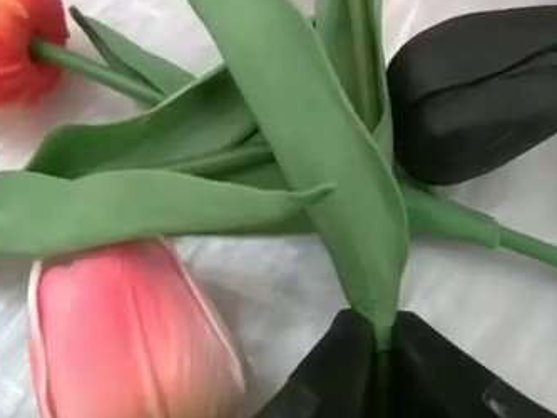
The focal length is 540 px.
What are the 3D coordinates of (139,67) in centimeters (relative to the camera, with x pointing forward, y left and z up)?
(12.7, 3.1, 3.1)

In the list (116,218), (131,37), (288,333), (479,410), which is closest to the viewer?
(479,410)

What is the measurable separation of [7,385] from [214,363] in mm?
49

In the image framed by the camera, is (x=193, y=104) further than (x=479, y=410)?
Yes

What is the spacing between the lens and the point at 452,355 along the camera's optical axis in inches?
3.18

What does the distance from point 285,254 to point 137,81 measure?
5.1 cm

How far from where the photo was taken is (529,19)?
10.9 cm

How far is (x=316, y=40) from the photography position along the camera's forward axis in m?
0.102

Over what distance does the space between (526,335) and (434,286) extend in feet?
0.075

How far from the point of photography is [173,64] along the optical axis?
12.8 centimetres

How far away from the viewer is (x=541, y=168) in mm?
128

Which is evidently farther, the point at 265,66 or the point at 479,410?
the point at 265,66

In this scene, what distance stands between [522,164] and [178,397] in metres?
0.096

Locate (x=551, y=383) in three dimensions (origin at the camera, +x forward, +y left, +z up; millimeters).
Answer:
(109, -58, -37)

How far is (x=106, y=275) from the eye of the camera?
9.0 cm

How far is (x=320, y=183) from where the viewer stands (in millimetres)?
102

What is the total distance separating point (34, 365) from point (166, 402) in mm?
23

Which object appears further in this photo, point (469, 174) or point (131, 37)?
point (131, 37)

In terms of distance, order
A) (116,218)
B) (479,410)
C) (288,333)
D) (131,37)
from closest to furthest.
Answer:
(479,410) → (116,218) → (288,333) → (131,37)

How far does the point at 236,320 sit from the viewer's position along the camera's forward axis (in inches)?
4.44

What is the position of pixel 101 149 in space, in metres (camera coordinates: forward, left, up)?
(0.117, 0.036, 0.012)

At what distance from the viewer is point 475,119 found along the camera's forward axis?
105 mm

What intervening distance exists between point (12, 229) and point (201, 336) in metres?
0.037
